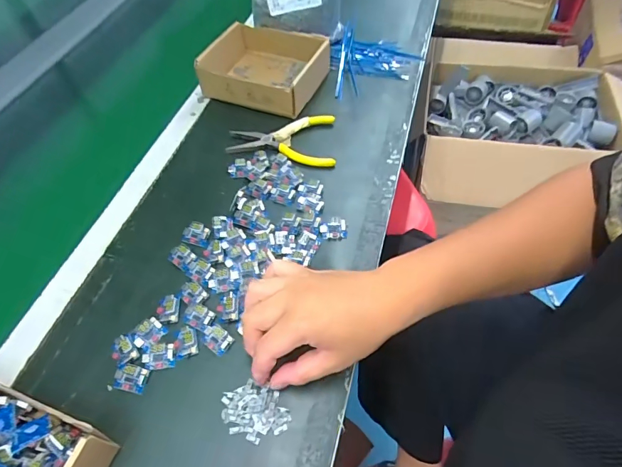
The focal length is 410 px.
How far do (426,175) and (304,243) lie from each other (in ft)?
2.181

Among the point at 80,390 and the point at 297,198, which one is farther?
the point at 297,198

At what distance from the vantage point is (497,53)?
1447 millimetres

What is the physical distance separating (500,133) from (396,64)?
575mm

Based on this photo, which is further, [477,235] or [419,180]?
[419,180]

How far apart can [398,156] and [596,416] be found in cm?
37.3

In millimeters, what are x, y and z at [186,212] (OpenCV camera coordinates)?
(-155, -26, 507)

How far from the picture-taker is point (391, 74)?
65.8 centimetres

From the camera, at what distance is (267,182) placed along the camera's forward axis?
51.3 cm

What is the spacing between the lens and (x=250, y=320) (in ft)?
1.173

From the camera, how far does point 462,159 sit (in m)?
1.026

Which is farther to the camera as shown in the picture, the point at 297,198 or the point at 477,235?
the point at 297,198

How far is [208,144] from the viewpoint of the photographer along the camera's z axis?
0.582m

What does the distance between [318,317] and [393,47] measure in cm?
53.2

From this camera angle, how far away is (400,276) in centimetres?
36.1

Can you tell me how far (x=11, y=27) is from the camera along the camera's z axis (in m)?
1.115

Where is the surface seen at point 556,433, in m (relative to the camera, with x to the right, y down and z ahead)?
(0.162, 0.133, 0.271)

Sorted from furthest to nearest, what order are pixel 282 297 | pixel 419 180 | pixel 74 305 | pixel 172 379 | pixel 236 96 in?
pixel 419 180 > pixel 236 96 > pixel 74 305 > pixel 172 379 > pixel 282 297

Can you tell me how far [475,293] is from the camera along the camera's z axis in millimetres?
368

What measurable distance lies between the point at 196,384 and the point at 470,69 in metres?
1.208

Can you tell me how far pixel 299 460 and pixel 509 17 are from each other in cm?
181.7

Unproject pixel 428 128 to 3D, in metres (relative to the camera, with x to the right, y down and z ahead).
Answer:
(0.334, -0.300, 1.171)

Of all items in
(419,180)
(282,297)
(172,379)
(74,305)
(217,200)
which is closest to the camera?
(282,297)
